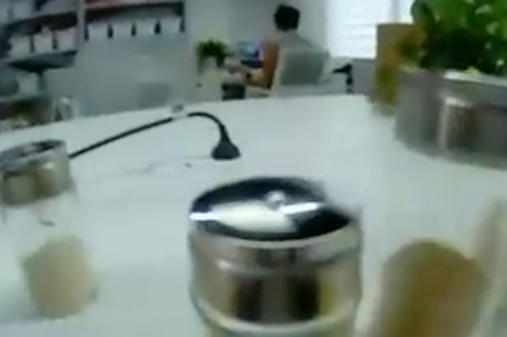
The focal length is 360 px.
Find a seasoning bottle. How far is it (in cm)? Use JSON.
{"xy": [273, 308], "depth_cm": 7.2}
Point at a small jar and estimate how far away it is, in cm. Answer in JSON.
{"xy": [43, 223], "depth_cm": 14.6}
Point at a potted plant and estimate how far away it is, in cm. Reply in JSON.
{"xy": [475, 31], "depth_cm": 65.8}
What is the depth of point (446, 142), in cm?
9.7
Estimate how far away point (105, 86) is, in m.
1.227
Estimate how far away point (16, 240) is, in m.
0.145
